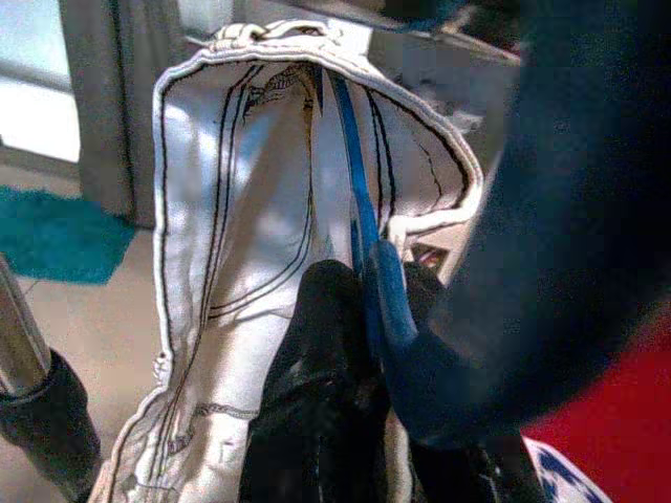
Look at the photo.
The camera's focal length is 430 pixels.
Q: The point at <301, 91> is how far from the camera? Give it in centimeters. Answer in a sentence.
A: Looking through the camera, the point at <301, 91> is about 10 cm away.
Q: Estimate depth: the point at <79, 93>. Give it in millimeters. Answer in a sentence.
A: From the lens, the point at <79, 93> is about 884 mm away.
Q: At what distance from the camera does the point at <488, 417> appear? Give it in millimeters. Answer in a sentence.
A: In camera coordinates, the point at <488, 417> has a depth of 59 mm.
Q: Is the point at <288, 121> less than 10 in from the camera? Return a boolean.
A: True
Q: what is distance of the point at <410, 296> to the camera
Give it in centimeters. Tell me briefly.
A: The point at <410, 296> sits 7 cm from the camera.
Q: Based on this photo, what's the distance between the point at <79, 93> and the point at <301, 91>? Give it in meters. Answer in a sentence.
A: Measured in 3D, the distance from the point at <79, 93> to the point at <301, 91> is 0.99 m.
